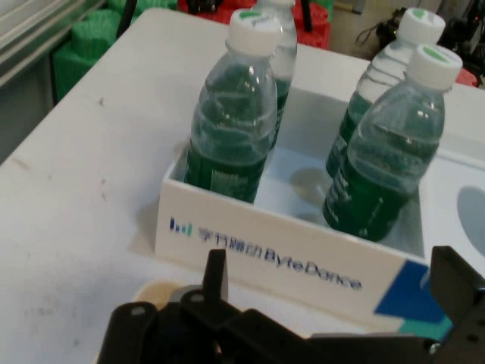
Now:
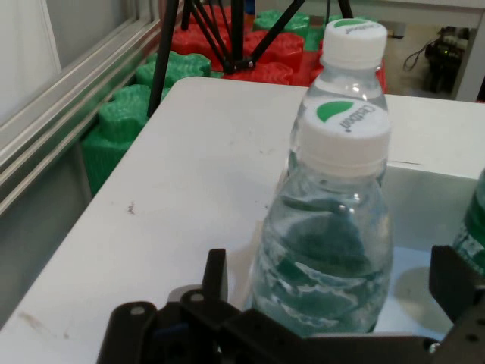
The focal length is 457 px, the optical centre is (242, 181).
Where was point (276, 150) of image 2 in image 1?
hidden
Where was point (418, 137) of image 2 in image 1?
[336, 84]
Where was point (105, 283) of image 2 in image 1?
[80, 147]
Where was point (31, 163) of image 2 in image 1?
[13, 60]
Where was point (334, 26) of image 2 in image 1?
out of view
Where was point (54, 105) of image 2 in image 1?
[35, 14]
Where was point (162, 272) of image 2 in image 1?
[124, 146]
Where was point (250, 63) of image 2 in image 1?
[213, 6]
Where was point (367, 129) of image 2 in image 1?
[265, 27]
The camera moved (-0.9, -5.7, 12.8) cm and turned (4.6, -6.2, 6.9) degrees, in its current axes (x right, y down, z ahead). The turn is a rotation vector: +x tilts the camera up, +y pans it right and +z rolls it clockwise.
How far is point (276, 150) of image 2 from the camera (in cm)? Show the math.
Match in image 1: hidden, so can't triangulate
Depth: about 50.4 cm
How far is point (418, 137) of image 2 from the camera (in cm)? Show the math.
Match in image 1: (336, 84)
Lens distortion: small
With the camera's turn undone = (336, 84) rotated by (-4.6, 6.2, -6.9) degrees = (377, 106)
Disparity in x = 377 - 418 = -41 px
Pixels from centre = 377 - 242 = 135 px
Depth = (focal length * move right - pixels from centre * move ahead) / disparity = (457 * (-0.9) - 135 * 12.8) / (-41) = (-411.3 - 1728) / (-41) = -2139.3 / (-41) = 52.2 cm
